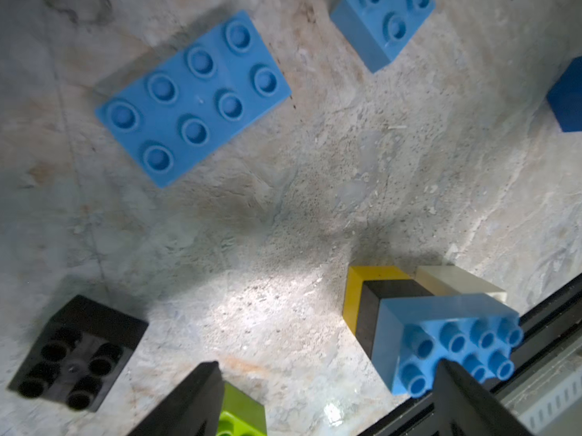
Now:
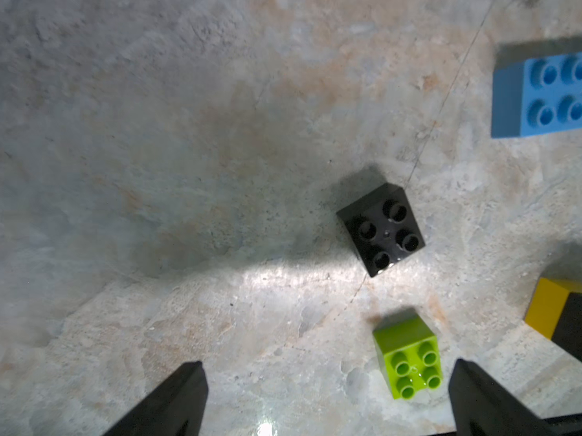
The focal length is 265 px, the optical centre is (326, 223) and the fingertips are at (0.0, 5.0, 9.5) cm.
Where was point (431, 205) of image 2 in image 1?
[154, 283]
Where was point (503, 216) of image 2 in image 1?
[250, 246]
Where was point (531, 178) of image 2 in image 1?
[256, 193]
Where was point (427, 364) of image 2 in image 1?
out of view
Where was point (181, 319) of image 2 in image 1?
out of view
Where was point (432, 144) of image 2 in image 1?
[101, 229]
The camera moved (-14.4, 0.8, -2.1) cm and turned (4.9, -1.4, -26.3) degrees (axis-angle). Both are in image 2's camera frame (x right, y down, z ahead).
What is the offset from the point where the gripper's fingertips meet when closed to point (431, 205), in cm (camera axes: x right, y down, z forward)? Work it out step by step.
Match in image 1: (154, 283)
Lens distortion: small
Without the rotation = (154, 283) rotated by (-4.9, 1.4, 26.3) degrees = (148, 224)
Shift in x = 148 - 431 = -283 px
Pixels from centre = 148 - 326 = -178 px
Depth = (focal length * move right - pixels from centre * move ahead) / shift = (265 * (-14.4) - (-178) * (-2.1)) / (-283) = (-3816 - 373.8) / (-283) = -4189.8 / (-283) = 14.8 cm
Right of the camera = (x - centre x) * depth / focal length = (431 - 326) * 14.8 / 265 = 5.9 cm
Down from the camera = (y - centre y) * depth / focal length = (205 - 223) * 14.8 / 265 = -1.0 cm
Offset = (right, down, depth) - fingertips = (5.9, -1.0, 14.8) - (0.0, 5.0, 9.5) = (5.9, -6.0, 5.3) cm
Between the fingers? no
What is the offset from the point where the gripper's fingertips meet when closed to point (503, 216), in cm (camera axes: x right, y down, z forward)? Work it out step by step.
Match in image 1: (250, 246)
Lens distortion: small
Without the rotation = (250, 246) rotated by (-4.9, 1.4, 26.3) degrees = (249, 233)
Shift in x = 249 - 503 = -254 px
Pixels from centre = 249 - 326 = -77 px
Depth = (focal length * move right - pixels from centre * move ahead) / shift = (265 * (-14.4) - (-77) * (-2.1)) / (-254) = (-3816 - 161.7) / (-254) = -3977.7 / (-254) = 15.7 cm
Right of the camera = (x - centre x) * depth / focal length = (503 - 326) * 15.7 / 265 = 10.5 cm
Down from the camera = (y - centre y) * depth / focal length = (216 - 223) * 15.7 / 265 = -0.4 cm
Offset = (right, down, depth) - fingertips = (10.5, -0.4, 15.7) - (0.0, 5.0, 9.5) = (10.5, -5.4, 6.2) cm
Between the fingers? no
